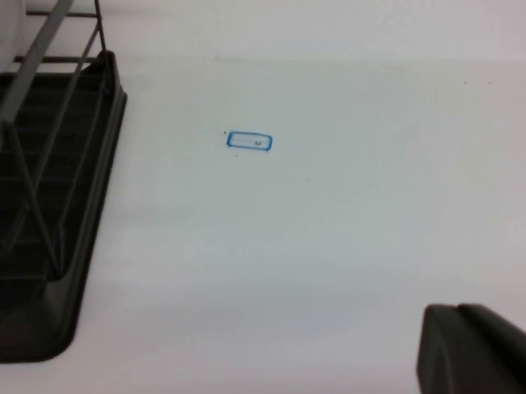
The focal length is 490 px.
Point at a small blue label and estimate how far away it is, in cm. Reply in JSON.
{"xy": [249, 141], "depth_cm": 41.8}
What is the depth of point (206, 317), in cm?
28.8
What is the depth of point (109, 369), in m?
0.259
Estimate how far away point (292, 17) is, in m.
0.506
